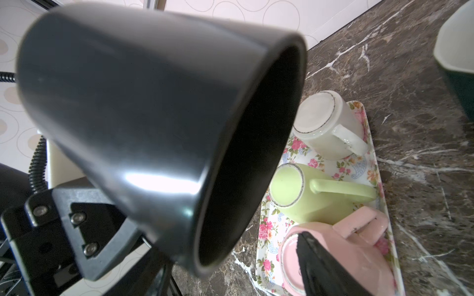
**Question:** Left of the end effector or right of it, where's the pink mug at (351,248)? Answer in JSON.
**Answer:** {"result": "right"}

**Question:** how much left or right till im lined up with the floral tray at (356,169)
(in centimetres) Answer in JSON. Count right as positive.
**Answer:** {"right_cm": 18.3}

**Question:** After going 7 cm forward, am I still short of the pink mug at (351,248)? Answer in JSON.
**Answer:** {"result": false}

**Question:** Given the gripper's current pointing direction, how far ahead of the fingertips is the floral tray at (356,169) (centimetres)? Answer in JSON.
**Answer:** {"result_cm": 15.3}

